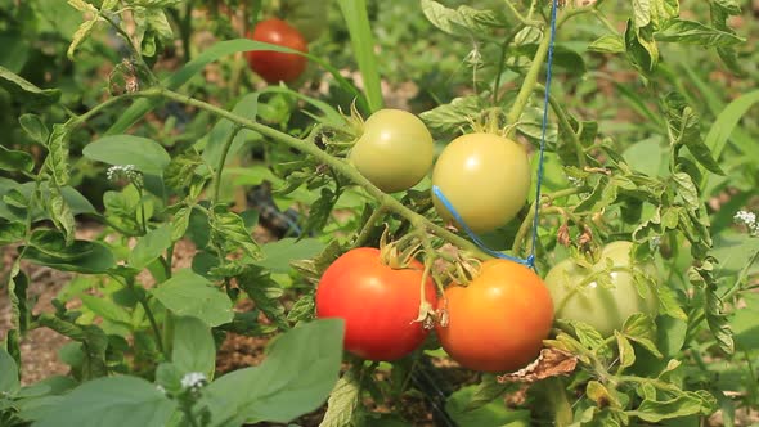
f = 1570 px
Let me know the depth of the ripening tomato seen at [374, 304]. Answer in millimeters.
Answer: Seen from the camera, the ripening tomato seen at [374, 304] lies at a depth of 903 mm.
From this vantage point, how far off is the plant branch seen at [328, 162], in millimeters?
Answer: The plant branch seen at [328, 162] lies at roughly 951 mm from the camera.
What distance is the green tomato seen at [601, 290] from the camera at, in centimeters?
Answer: The depth of the green tomato seen at [601, 290] is 96.8 cm.
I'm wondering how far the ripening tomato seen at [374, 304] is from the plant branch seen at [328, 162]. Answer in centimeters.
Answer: The segment joining the plant branch seen at [328, 162] and the ripening tomato seen at [374, 304] has a length of 10.0 cm.
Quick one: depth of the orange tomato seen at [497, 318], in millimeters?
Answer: In camera coordinates, the orange tomato seen at [497, 318] has a depth of 906 mm.
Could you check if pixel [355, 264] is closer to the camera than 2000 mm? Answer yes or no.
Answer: Yes.
